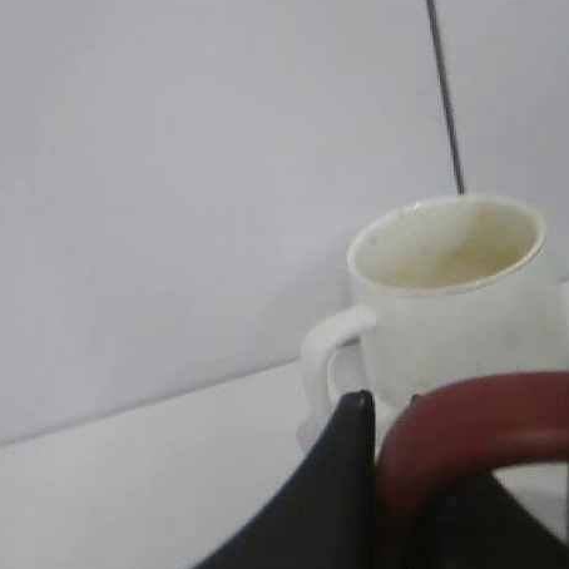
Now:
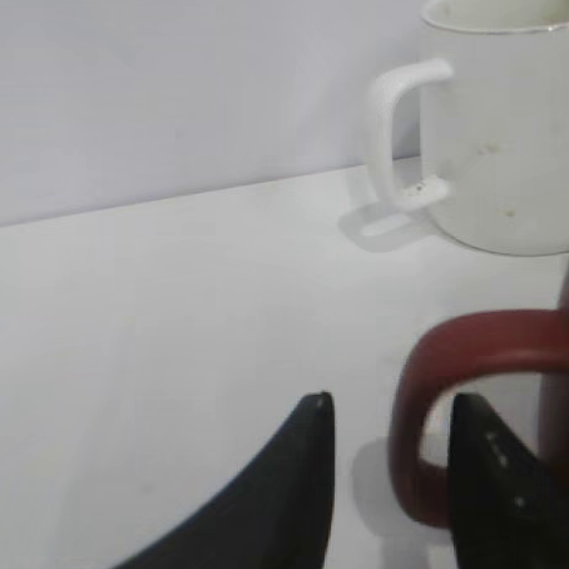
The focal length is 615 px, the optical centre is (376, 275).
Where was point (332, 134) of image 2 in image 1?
[288, 332]
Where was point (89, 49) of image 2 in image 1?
[51, 294]
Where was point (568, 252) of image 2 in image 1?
hidden
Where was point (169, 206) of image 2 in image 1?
[136, 419]
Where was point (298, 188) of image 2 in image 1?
[260, 389]
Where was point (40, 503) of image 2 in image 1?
out of view
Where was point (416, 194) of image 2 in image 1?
hidden
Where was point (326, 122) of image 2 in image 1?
[281, 322]
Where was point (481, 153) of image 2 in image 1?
[415, 386]
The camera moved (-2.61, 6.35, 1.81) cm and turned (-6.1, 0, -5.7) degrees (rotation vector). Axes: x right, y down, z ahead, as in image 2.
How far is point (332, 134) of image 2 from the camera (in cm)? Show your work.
Same point in image 1: (288, 332)
Lens distortion: small
Without the rotation = (288, 332) rotated by (6.1, 0, 5.7) degrees = (286, 257)
Parallax in y = 257 - 134 = 123 px
Pixels from centre = 257 - 275 = -18 px
Depth = (focal length * move down - pixels from centre * move ahead) / parallax = (615 * 6.35 - (-18) * 1.81) / 123 = (3905.25 - (-32.58)) / 123 = 3937.83 / 123 = 32.0 cm
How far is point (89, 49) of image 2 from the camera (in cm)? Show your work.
Same point in image 1: (51, 294)
Lens distortion: small
Without the rotation = (51, 294) rotated by (6.1, 0, 5.7) degrees = (52, 196)
Parallax in y = 196 - 49 = 147 px
Pixels from centre = 196 - 275 = -79 px
Depth = (focal length * move down - pixels from centre * move ahead) / parallax = (615 * 6.35 - (-79) * 1.81) / 147 = (3905.25 - (-142.99)) / 147 = 4048.24 / 147 = 27.5 cm
